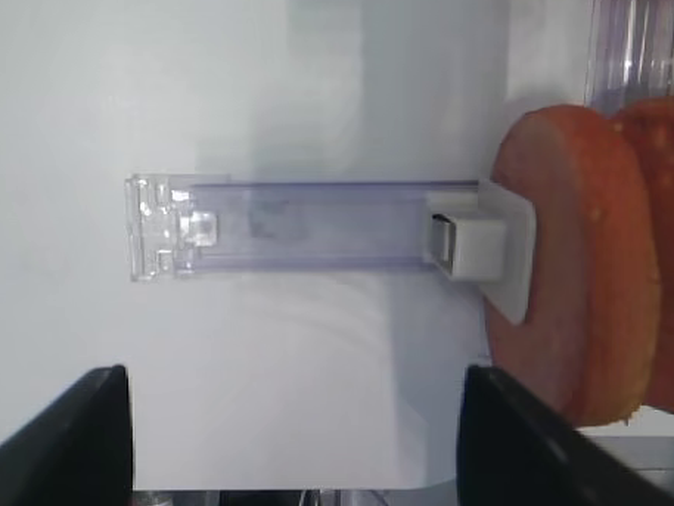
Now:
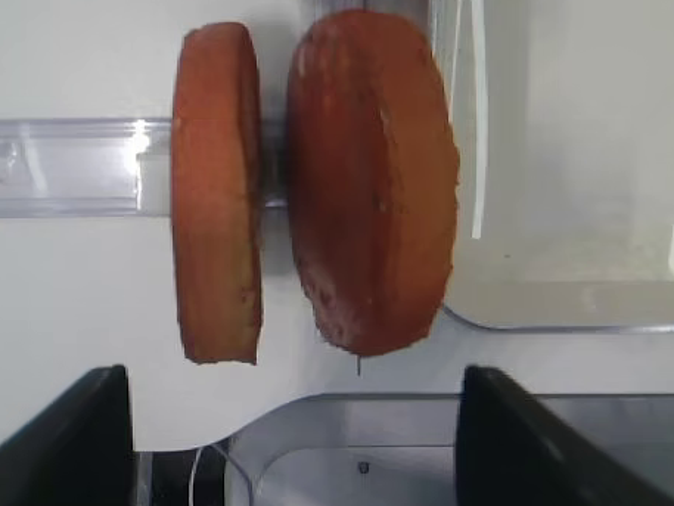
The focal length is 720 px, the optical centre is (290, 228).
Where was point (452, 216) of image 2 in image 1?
out of view
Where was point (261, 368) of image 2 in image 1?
hidden
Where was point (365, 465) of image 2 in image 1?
hidden
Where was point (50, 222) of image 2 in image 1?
[318, 275]
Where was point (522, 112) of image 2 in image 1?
out of view
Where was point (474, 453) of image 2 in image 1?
on the gripper
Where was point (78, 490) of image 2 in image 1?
on the gripper
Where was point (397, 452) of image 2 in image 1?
hidden
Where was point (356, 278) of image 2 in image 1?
out of view
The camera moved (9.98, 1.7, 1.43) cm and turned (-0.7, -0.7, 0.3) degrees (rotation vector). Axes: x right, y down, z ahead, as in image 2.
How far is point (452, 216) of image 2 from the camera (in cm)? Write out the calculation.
Same point in image 1: out of view, so can't triangulate
Depth by eye ≈ 16.2 cm
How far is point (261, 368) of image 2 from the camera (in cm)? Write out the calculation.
Same point in image 1: hidden, so can't triangulate
Depth by eye ≈ 27.4 cm
